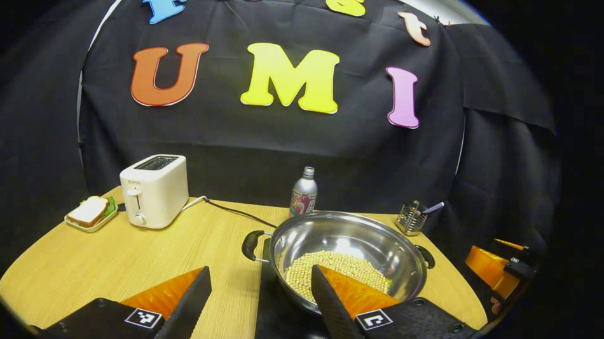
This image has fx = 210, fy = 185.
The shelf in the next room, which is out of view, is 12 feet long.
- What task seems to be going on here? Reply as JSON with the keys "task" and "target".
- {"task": "reaching toward the pan, perhaps to handle it or its contents", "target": "metal pan"}
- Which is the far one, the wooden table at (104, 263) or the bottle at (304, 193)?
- the bottle
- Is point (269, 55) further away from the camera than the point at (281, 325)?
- yes
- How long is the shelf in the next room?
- 12 feet
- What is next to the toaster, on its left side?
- A sandwich on a small dish is to the left of the toaster.
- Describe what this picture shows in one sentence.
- A gripper with orange and black fingers reaches over a wooden table holding a toaster, a bottle, a sandwich on a small dish and a metal pan of small yellowish pieces, with colourful letters on a black curtain behind.
